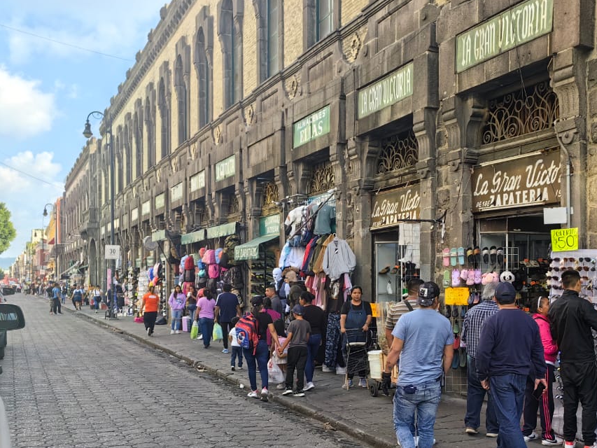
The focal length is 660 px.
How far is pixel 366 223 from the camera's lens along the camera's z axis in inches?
546

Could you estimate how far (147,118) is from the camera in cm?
3722

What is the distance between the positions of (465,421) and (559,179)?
137 inches

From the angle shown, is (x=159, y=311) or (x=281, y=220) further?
(x=159, y=311)

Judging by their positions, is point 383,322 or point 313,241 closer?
point 383,322

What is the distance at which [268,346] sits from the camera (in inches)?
434

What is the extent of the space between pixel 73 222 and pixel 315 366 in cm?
6927

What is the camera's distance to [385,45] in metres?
13.2

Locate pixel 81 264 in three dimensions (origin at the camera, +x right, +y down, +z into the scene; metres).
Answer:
(-19.97, 3.87, 62.75)

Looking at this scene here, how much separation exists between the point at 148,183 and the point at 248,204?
55.0ft

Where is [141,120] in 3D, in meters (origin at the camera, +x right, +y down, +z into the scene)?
(-8.90, -5.90, 39.06)

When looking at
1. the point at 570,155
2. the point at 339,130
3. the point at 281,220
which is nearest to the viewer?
the point at 570,155

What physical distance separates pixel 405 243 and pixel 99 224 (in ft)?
151

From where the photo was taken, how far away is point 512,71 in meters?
9.38

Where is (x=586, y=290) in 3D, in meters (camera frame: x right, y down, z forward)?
(3.25, 0.74, 7.17)

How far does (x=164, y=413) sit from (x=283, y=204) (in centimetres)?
908

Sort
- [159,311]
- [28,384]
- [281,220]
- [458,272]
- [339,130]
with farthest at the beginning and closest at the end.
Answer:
[159,311]
[281,220]
[339,130]
[28,384]
[458,272]

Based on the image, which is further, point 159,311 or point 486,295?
point 159,311

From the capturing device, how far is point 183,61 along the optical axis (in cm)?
3000

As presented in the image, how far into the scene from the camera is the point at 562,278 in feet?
22.3

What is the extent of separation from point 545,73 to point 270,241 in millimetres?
10913

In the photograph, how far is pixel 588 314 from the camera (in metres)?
6.32

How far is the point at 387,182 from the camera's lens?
1349 cm
